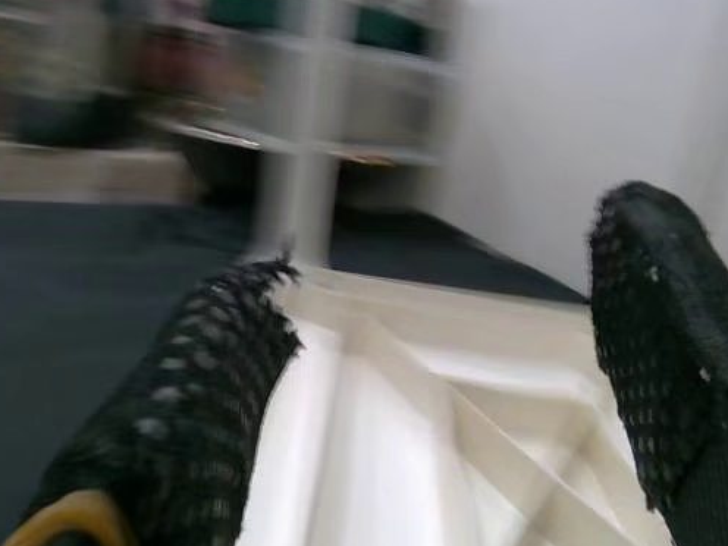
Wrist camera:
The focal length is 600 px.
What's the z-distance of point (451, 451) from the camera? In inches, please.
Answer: roughly 12.8 inches
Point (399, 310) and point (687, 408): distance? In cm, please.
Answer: roughly 38.1 centimeters
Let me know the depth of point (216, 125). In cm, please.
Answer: roughly 94.4 centimeters
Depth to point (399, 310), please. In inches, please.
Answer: roughly 17.5 inches
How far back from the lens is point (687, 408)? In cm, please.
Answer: roughly 6.4 centimeters
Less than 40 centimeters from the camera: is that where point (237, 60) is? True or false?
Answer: false
